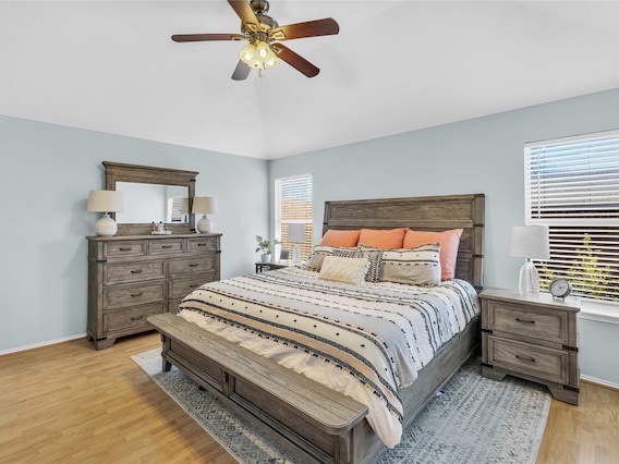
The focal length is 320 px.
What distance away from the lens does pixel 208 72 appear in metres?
3.49

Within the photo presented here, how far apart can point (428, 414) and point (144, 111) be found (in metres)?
4.10

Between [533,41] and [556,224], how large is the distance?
1.55 meters

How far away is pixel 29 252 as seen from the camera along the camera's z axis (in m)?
3.30

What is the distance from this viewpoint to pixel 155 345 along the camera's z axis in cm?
346

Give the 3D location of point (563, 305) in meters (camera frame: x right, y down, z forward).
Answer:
(1.87, 0.54, 2.39)

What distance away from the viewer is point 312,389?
165 cm

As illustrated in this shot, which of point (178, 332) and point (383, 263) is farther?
point (383, 263)

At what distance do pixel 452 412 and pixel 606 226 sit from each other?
2.03 metres

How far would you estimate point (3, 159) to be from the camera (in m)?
3.13

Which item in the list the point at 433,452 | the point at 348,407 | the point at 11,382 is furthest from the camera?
the point at 11,382

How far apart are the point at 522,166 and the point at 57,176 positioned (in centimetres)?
477

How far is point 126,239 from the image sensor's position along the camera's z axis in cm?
352

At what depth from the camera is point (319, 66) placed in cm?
335

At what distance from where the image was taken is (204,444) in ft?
6.33

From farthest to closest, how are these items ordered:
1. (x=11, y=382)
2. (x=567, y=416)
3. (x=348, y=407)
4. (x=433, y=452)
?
1. (x=11, y=382)
2. (x=567, y=416)
3. (x=433, y=452)
4. (x=348, y=407)

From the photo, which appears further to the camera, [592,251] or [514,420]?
[592,251]

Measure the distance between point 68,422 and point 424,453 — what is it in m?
2.32

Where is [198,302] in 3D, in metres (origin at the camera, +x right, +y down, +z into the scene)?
(-0.93, 0.59, 2.69)

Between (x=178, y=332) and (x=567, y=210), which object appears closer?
(x=178, y=332)

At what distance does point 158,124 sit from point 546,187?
4.27 metres

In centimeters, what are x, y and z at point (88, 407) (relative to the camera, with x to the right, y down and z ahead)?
(-160, 128, 230)

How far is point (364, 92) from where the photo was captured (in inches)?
138
